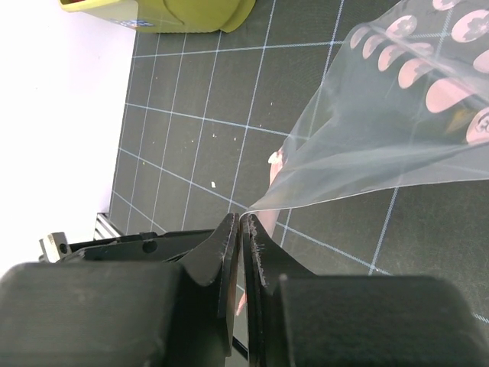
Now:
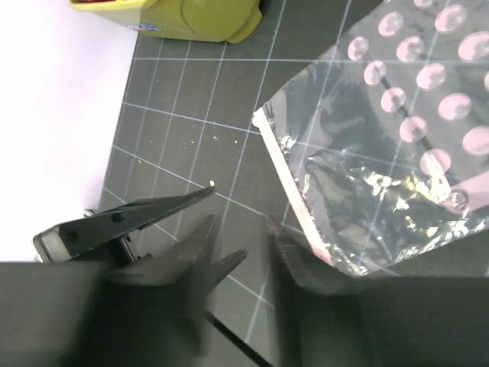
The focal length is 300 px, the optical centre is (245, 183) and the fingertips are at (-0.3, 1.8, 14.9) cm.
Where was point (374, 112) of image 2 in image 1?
[386, 96]
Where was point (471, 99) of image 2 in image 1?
out of view
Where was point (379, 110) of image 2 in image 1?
[394, 90]
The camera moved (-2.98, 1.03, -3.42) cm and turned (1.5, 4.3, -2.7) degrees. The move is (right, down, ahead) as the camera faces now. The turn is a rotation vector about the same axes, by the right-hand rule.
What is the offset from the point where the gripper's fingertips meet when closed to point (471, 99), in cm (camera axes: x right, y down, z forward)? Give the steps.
Same point in image 1: out of view, so can't triangulate
Depth by eye ≈ 27.5 cm
Right of the camera ≈ 21.0 cm
Down from the camera ≈ -7.8 cm
Offset = (right, down, depth) − fingertips = (21.0, -7.8, 27.5) − (-0.3, 1.8, 14.9) = (21.3, -9.6, 12.6) cm
Between the fingers? no
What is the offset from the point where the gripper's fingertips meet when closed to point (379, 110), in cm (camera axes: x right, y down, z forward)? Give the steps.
Same point in image 1: (394, 90)
Lens distortion: small
Without the rotation = (394, 90) rotated by (-1.5, -4.3, 2.7) degrees = (370, 108)
Shift in x = 370 − 379 = -9 px, too small to triangulate
Depth by eye ≈ 32.9 cm
Right of the camera = (x − centre x) × depth / focal length = (379 − 245) × 32.9 / 300 = 14.7 cm
Down from the camera = (y − centre y) × depth / focal length = (110 − 183) × 32.9 / 300 = -8.0 cm
Offset = (right, down, depth) − fingertips = (14.7, -8.0, 32.9) − (-0.3, 1.8, 14.9) = (15.0, -9.8, 18.0) cm
Between the fingers? no
